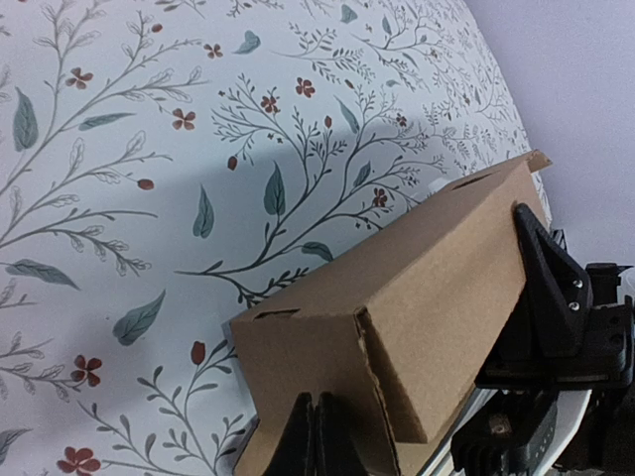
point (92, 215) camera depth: 13.0 cm
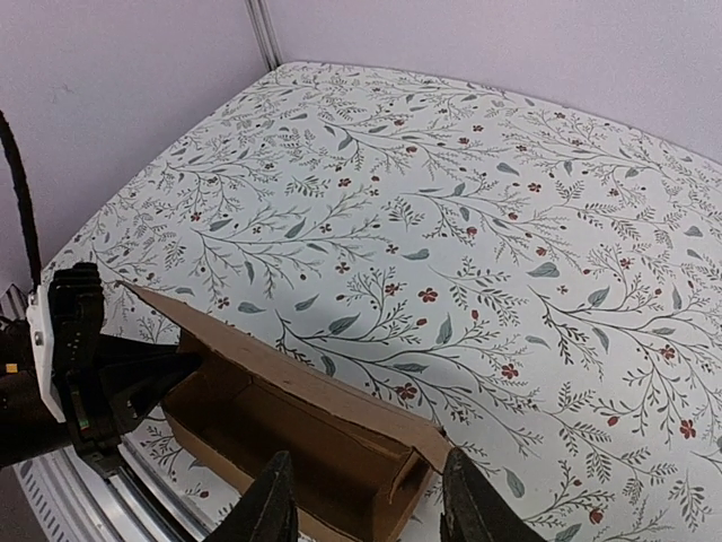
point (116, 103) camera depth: 54.9 cm
